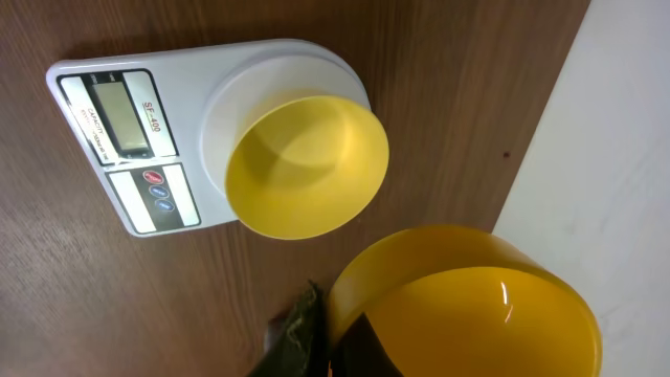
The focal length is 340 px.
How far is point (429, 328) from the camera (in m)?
0.101
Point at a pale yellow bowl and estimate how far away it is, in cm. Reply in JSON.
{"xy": [308, 163], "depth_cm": 28.7}
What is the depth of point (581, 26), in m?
0.364
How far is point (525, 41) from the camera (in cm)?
35.0
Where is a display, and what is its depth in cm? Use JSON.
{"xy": [110, 92], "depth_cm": 22.3}
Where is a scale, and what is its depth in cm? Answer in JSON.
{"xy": [161, 109], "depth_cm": 23.8}
